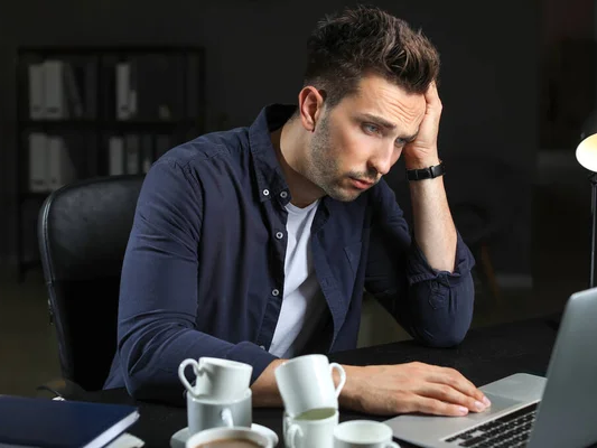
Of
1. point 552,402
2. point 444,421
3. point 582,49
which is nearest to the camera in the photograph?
point 552,402

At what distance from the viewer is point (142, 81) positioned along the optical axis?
416 centimetres

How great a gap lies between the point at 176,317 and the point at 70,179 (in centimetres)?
336

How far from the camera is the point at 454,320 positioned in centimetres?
147

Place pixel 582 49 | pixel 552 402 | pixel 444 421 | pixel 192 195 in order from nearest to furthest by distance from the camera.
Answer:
pixel 552 402, pixel 444 421, pixel 192 195, pixel 582 49

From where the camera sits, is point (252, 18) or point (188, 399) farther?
point (252, 18)

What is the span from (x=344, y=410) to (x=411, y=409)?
0.30ft

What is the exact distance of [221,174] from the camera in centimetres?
146

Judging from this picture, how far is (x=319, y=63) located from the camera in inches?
59.2

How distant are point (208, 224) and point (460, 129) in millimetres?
3028

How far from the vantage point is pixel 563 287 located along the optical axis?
13.9ft

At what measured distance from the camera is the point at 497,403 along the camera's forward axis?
1104mm

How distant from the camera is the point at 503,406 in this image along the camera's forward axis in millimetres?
1095

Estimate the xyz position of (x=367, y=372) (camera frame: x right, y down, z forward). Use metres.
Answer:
(0.09, 0.20, 1.12)

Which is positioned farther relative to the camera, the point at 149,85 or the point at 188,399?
the point at 149,85

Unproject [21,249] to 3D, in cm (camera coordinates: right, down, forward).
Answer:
(-152, 14, 447)

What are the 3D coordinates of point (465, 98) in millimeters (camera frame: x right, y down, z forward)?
(851, -643, 4183)

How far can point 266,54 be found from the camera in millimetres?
4138

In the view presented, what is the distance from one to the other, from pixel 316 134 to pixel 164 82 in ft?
9.35

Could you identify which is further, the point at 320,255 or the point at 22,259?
the point at 22,259

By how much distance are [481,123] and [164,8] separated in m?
1.75

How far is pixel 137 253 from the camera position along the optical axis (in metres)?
1.28

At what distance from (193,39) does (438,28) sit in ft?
4.11
